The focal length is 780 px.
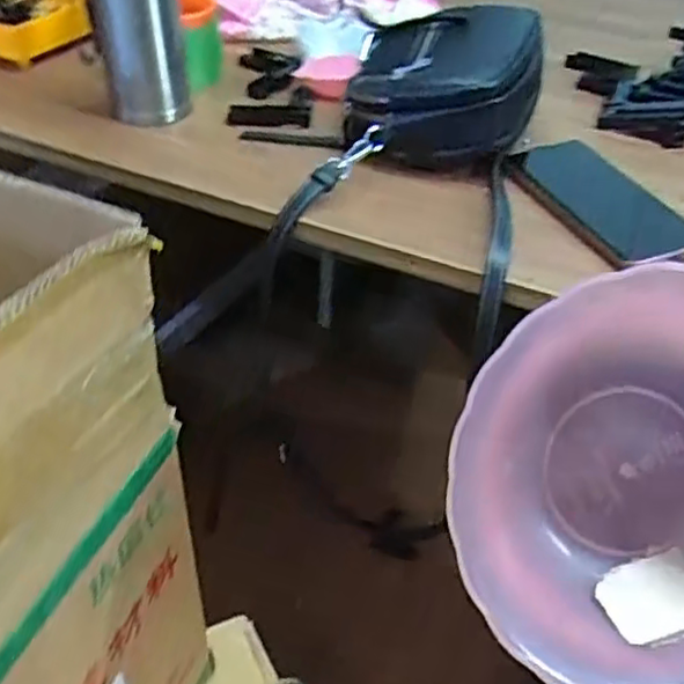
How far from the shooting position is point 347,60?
0.706m

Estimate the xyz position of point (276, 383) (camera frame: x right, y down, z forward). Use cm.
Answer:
(-12.7, 8.0, 150.7)

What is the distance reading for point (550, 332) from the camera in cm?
39.0

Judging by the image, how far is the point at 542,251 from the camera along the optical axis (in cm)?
53.8

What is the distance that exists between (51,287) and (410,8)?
67.0 centimetres

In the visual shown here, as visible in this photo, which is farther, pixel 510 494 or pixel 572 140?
pixel 572 140

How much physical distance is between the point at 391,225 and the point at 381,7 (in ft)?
1.337

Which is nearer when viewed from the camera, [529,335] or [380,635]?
[529,335]

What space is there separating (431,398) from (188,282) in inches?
21.43

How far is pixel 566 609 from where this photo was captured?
0.403 m

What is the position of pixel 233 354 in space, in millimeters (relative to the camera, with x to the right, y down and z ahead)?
(-200, 24, 1447)

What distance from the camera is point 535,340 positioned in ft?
1.270

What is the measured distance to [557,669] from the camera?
37.4 cm

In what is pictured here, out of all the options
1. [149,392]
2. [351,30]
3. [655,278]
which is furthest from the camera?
[351,30]

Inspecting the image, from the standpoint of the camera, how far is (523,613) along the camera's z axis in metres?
0.382

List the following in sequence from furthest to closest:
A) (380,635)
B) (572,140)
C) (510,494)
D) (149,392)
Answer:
(380,635) → (572,140) → (149,392) → (510,494)

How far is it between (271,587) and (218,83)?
2.097 ft

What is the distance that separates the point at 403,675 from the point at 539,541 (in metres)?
0.676

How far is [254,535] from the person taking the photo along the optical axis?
1.026 m

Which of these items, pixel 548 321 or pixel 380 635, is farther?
pixel 380 635

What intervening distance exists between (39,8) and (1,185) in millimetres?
506

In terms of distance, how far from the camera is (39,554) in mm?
414

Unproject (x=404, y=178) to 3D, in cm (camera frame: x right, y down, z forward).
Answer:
(4.9, -12.8, 61.4)
